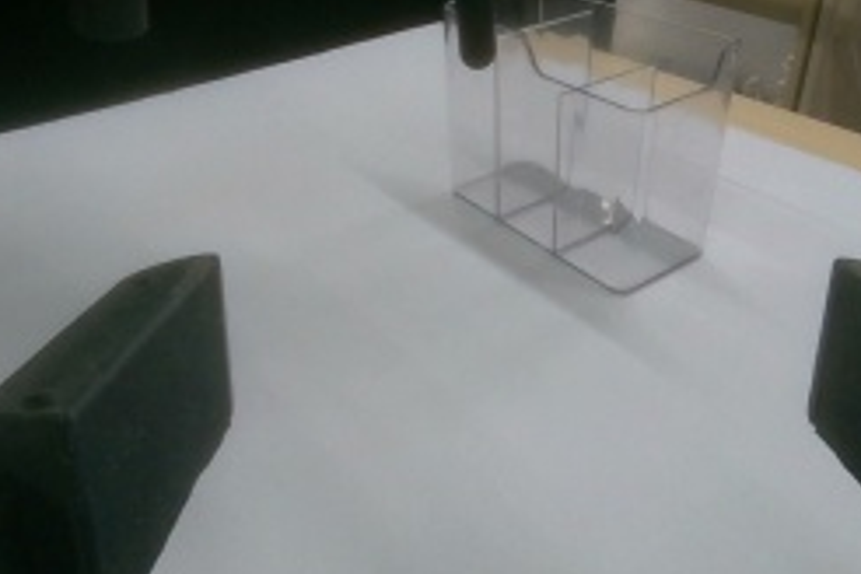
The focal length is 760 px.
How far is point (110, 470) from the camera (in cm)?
6.8
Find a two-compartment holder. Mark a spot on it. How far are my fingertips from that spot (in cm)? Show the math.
Where the fingertips would meet: at (510, 289), depth: about 11.2 cm
Two-compartment holder: at (603, 148), depth: about 30.5 cm
Ahead = object depth - fingertip depth = 30.5 - 11.2 = 19.3 cm
Right of the fingertips: about 5.3 cm
Down from the fingertips: about -4.5 cm
Straight-line distance = sqrt(ahead^2 + right^2 + down^2) = sqrt(19.3^2 + 5.3^2 + (-4.5)^2) = 20.5 cm
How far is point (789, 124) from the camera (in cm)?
53.1
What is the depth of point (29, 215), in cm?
40.7
